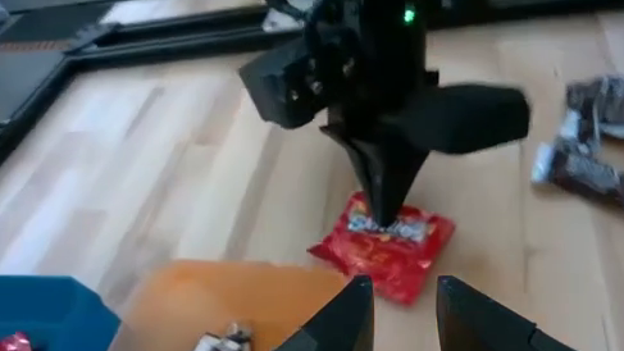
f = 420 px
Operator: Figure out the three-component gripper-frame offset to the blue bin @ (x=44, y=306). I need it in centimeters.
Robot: 23.3 to the left, 9.7 down, 14.8 forward
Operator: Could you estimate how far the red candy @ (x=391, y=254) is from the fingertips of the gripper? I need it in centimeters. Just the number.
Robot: 17.6
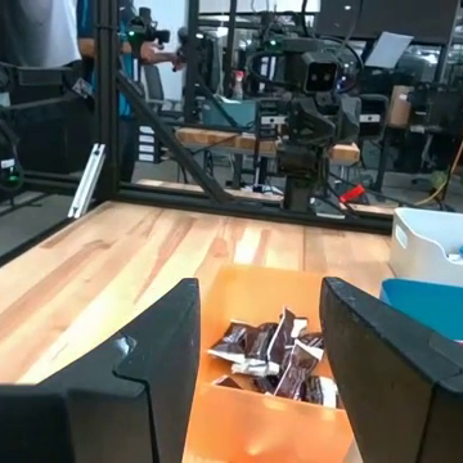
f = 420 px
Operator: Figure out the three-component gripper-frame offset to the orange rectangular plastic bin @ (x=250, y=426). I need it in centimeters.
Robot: 0.0 to the left, 15.3 down, 10.7 forward
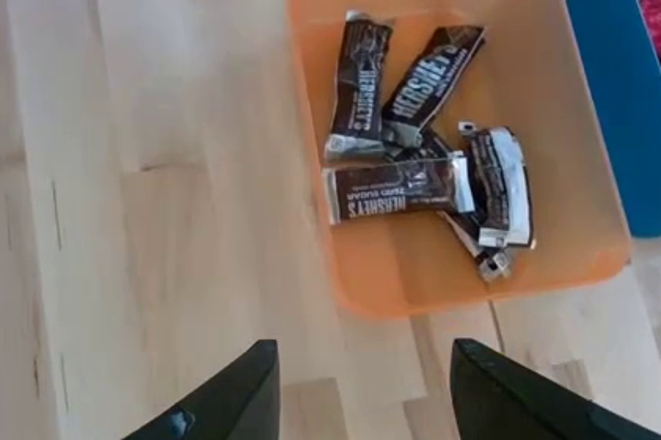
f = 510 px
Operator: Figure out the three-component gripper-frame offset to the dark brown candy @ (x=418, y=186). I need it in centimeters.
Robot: 3.2 to the right, 1.0 up, 15.9 forward
